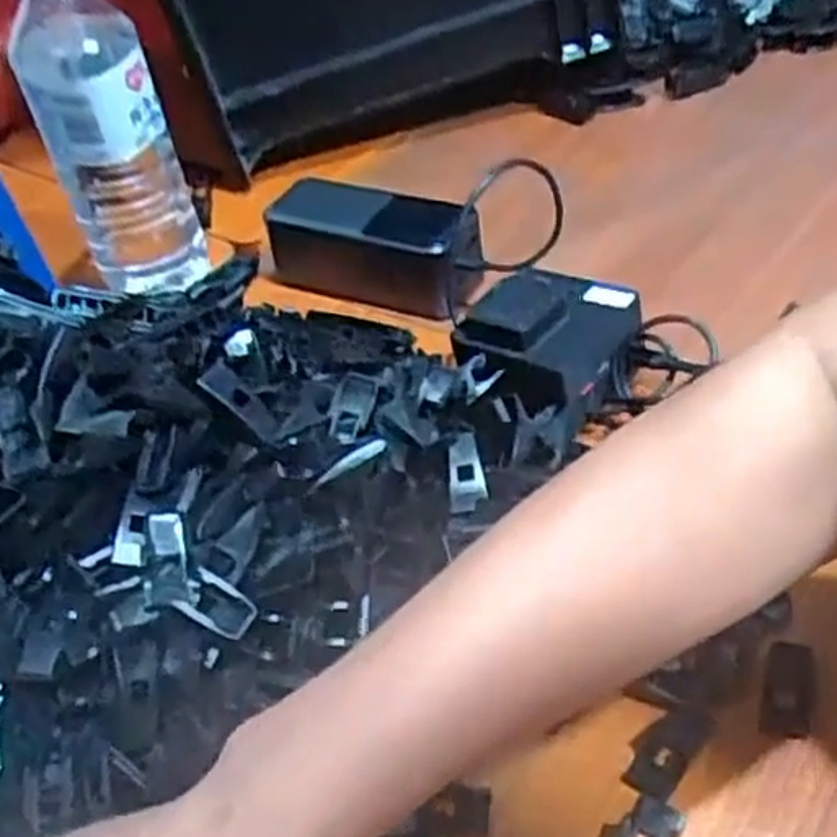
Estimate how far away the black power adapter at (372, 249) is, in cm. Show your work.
Edge pixels: (263, 218), (480, 257)
Actual size: about 13.4 cm
Size in the image = sqrt((480 - 263)^2 + (257 - 218)^2) = 220 px
Focal length: about 990 px
Distance = focal length * actual size / size in the image = 990 * 13.4 / 220 = 60.3 cm
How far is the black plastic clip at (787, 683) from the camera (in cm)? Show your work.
Edge pixels: (795, 642), (782, 738)
Actual size: about 3.9 cm
Size in the image = sqrt((795 - 782)^2 + (738 - 642)^2) = 97 px
Distance = focal length * actual size / size in the image = 990 * 3.9 / 97 = 39.8 cm
